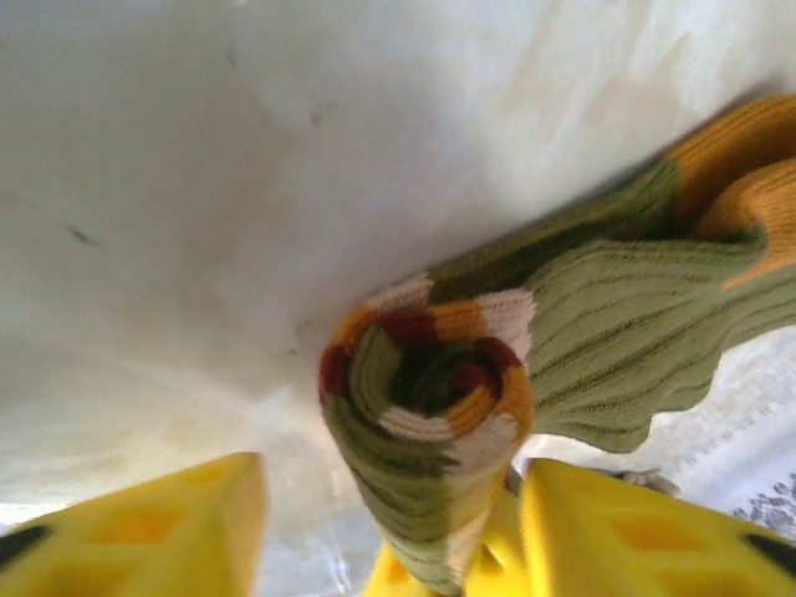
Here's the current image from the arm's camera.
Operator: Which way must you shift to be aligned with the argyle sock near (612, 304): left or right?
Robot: Right.
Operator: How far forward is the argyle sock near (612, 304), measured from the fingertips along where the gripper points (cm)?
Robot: ~3.1 cm.
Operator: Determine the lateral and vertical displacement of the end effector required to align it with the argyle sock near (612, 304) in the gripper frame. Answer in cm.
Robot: Right 5.0 cm and up 2.3 cm.
